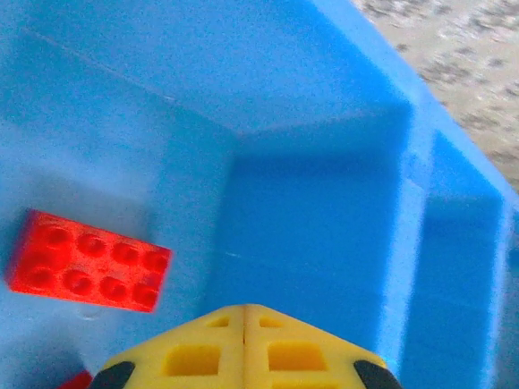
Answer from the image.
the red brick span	6.5cm
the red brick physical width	3.1cm
